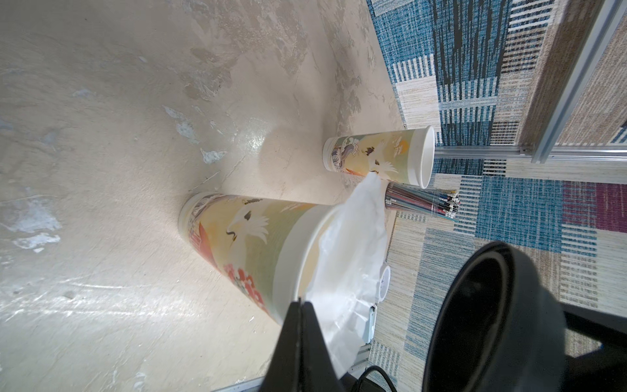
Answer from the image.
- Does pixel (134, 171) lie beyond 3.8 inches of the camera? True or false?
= True
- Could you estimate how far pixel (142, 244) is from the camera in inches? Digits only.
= 7.9
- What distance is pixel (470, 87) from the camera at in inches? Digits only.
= 24.0
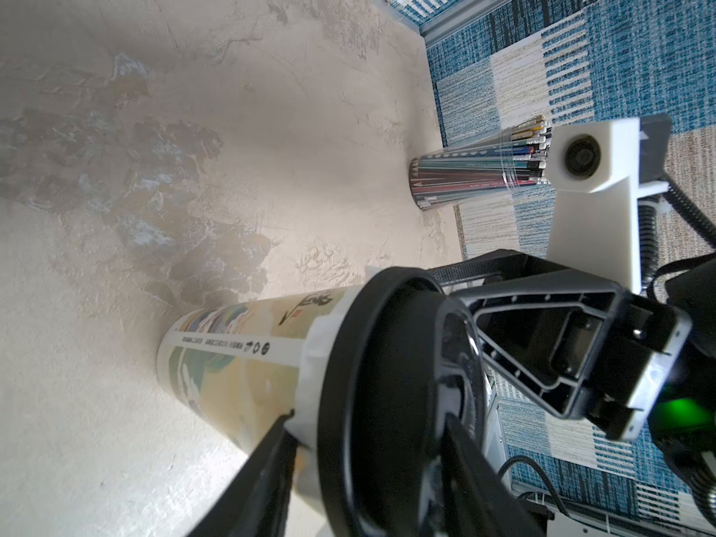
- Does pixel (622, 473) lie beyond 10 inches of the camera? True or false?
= True
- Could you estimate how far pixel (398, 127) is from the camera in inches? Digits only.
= 18.0
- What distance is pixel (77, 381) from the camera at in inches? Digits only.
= 6.8
